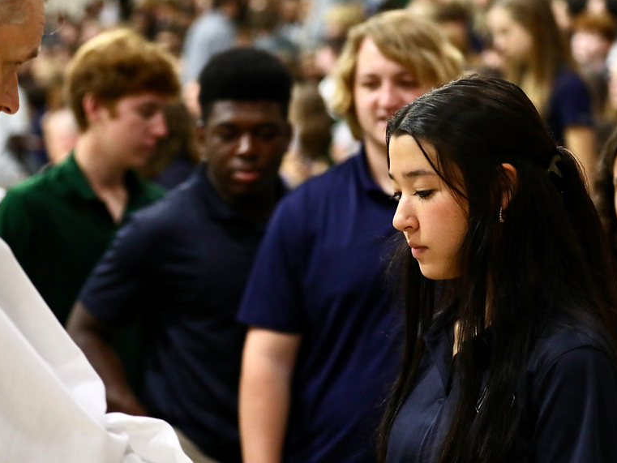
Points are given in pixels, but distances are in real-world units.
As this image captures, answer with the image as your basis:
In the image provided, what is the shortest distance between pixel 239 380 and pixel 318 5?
32.2ft

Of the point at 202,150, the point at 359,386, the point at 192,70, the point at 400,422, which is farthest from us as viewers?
the point at 192,70

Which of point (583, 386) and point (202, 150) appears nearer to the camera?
point (583, 386)

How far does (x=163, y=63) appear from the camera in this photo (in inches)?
149

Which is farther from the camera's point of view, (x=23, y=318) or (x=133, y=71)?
(x=133, y=71)

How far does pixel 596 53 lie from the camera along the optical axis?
7.80 metres

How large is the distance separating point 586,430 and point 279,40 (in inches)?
397

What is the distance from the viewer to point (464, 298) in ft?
6.10

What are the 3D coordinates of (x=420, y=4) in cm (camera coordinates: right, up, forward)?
(85, 173, 839)

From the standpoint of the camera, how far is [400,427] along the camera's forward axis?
76.7 inches

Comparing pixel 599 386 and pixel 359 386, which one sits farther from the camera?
pixel 359 386

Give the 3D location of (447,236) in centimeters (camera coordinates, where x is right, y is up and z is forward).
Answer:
(24, -1, 186)

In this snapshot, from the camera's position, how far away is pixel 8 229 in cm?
348

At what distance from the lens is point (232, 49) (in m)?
3.45

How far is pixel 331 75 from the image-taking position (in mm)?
8035

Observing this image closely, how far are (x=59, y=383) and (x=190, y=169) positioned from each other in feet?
11.7

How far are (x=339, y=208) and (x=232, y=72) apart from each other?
0.62m

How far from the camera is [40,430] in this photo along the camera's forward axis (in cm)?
161

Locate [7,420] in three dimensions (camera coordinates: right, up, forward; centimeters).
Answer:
(-43, -27, 159)

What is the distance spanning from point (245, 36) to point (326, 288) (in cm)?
889

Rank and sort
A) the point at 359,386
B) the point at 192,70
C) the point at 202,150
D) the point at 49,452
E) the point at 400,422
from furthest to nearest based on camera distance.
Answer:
1. the point at 192,70
2. the point at 202,150
3. the point at 359,386
4. the point at 400,422
5. the point at 49,452

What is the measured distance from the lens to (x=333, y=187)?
9.51 feet

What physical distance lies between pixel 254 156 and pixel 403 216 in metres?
1.35
